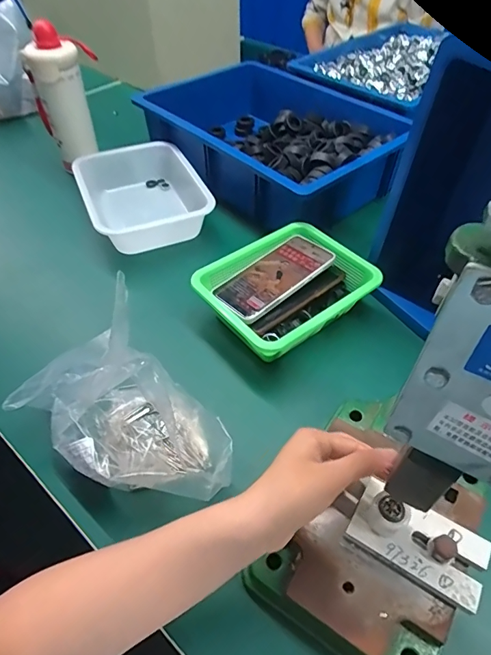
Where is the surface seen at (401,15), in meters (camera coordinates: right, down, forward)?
(0.458, -0.915, 1.262)

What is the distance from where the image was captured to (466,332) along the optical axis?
18.2 centimetres

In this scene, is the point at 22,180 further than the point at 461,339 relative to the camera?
Yes

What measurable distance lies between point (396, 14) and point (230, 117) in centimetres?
70.2

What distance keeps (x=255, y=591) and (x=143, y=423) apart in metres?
0.205

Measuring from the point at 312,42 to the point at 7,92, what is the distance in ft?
3.459

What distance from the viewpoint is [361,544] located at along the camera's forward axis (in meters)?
0.357

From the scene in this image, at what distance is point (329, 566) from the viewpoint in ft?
1.138

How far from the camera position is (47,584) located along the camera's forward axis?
0.310m

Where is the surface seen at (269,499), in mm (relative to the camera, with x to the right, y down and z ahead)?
(17, 121, 303)

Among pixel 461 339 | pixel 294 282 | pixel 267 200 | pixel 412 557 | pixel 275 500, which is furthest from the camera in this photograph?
pixel 267 200

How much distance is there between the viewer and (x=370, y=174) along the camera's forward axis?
69.7cm

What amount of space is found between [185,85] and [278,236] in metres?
0.457

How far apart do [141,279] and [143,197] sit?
0.170 metres

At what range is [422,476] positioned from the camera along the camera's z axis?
271 millimetres

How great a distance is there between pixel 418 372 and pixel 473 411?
1.22 inches

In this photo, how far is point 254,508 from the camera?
0.302 meters

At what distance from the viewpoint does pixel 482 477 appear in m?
0.232

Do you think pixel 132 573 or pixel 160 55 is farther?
pixel 160 55

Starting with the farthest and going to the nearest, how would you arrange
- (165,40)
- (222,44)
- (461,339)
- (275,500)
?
(222,44) > (165,40) > (275,500) > (461,339)

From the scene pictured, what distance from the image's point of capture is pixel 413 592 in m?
0.335

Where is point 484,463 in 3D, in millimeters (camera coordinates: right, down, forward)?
(126, 72, 227)

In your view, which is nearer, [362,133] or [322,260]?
[322,260]
